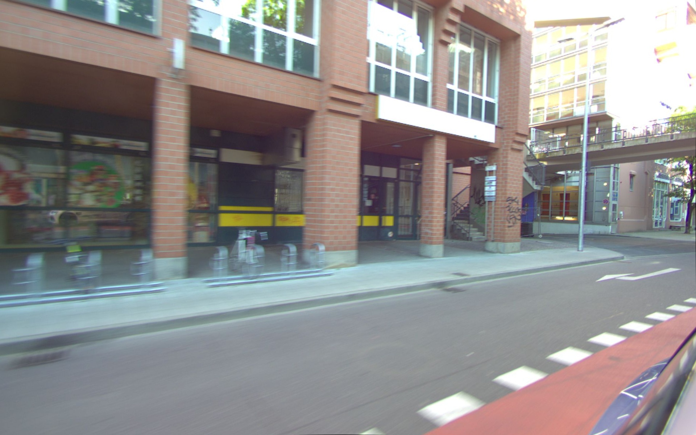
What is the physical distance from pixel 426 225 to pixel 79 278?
344 inches

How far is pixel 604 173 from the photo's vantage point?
31206mm

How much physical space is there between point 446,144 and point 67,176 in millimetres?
11371

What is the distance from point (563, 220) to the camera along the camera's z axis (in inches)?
1217

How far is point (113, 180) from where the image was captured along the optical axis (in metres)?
9.71

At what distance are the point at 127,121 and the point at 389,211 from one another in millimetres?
9830

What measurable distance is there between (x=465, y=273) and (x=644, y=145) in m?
18.6

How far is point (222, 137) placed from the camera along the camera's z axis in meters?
11.2

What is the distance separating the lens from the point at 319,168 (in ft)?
28.3

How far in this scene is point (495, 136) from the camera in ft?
40.3

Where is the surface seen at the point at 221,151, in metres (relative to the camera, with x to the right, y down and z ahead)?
(-3.81, -1.86, 11.27)

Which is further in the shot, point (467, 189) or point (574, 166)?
point (574, 166)

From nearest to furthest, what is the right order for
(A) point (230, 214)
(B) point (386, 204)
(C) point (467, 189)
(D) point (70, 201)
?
(D) point (70, 201) → (A) point (230, 214) → (B) point (386, 204) → (C) point (467, 189)

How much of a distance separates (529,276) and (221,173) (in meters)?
9.20

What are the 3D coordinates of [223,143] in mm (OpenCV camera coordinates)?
(-3745, -2103, 11271)

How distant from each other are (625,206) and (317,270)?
103 ft

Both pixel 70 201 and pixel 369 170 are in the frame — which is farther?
pixel 369 170

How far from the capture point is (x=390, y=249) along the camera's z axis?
1214 centimetres

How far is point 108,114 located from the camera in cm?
958

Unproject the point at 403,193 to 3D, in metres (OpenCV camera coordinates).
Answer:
(3.14, -1.02, 18.79)

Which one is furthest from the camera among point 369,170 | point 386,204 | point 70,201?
point 386,204

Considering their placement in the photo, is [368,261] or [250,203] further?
[250,203]

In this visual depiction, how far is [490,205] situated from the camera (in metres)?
13.1
